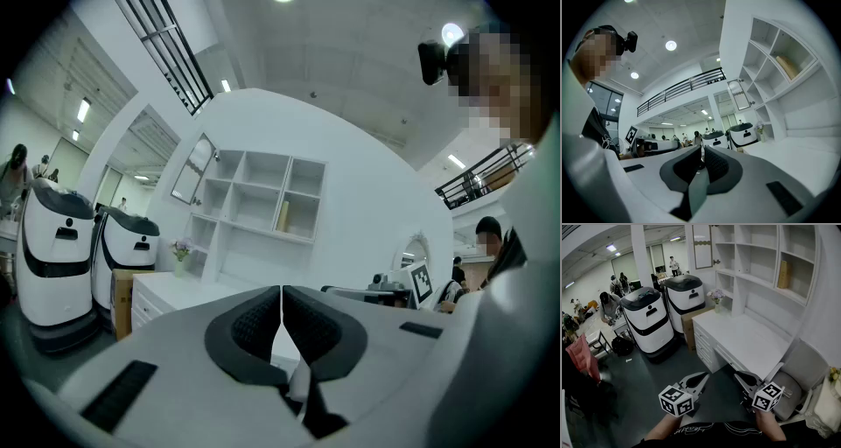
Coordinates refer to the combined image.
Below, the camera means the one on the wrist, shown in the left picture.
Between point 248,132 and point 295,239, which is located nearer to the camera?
point 295,239

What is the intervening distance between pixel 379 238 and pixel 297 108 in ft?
6.44

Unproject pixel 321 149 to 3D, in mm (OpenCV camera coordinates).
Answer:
(454, -803, 1309)

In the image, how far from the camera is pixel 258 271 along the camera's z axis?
1075mm

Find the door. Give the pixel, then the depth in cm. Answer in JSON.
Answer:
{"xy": [202, 169], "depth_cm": 97.9}

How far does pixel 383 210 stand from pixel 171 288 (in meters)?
1.83

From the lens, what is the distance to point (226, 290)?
0.93m

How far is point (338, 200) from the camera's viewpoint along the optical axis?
1.16 m

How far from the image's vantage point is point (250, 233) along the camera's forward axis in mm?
1159

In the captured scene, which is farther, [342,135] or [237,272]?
[342,135]

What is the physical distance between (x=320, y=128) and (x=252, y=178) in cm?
107.3

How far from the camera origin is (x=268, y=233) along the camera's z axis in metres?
0.89

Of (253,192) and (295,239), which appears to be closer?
(295,239)

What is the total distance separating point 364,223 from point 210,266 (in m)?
1.35

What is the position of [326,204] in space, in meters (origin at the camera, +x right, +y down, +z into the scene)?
(0.423, -0.161, 1.154)

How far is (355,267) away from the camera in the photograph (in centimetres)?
101.2

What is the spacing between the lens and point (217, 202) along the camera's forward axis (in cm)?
124.3

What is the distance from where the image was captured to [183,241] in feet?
2.63
